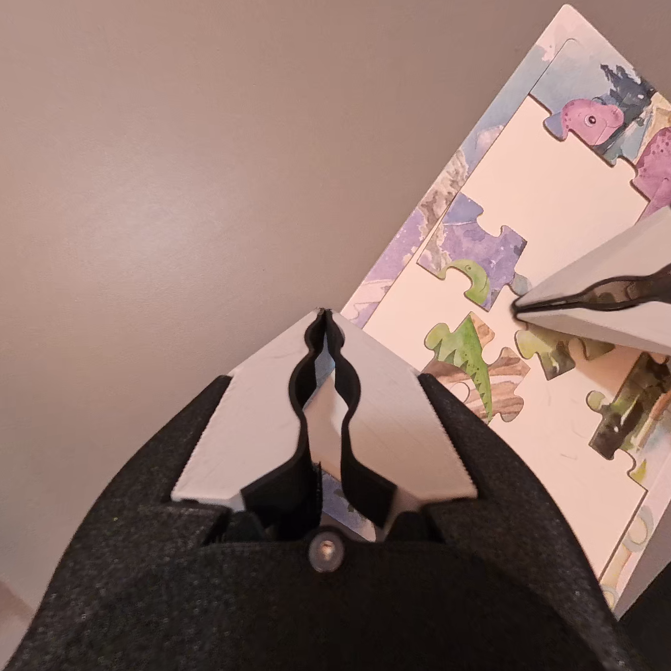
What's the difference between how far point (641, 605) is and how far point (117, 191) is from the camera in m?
~0.03 metres
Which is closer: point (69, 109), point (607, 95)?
point (69, 109)
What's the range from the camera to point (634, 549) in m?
~0.18 metres
